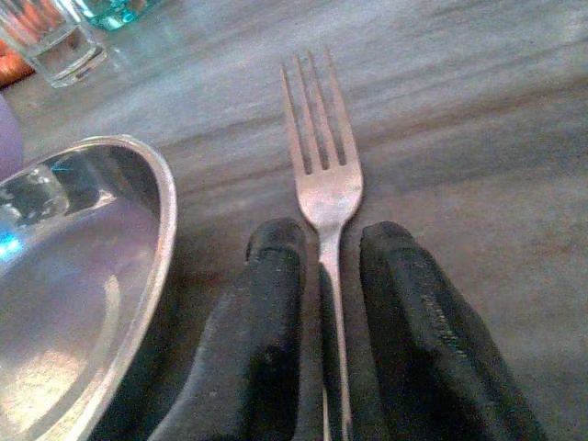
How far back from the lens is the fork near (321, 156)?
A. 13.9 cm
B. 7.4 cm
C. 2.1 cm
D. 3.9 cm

A.

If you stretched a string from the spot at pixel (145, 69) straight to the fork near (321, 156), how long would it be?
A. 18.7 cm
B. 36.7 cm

A.

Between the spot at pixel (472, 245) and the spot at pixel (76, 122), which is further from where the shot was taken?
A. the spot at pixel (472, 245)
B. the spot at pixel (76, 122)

B.

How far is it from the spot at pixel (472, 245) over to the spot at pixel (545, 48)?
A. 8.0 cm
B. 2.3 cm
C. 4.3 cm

A.

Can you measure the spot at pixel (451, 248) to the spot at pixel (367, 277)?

2.2 cm

